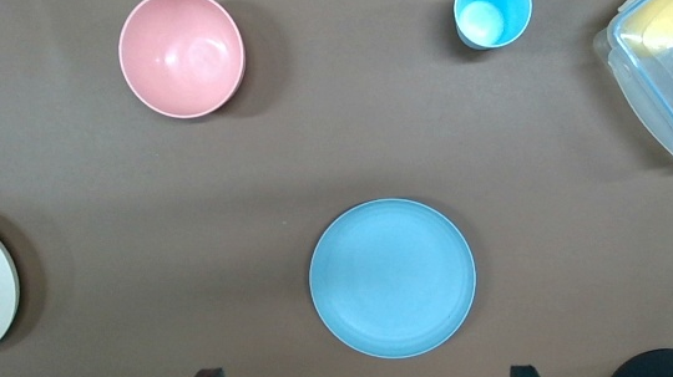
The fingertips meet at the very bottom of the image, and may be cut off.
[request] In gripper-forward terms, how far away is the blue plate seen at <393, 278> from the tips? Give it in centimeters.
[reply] 43.0
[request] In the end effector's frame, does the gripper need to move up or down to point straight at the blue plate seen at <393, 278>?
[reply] down
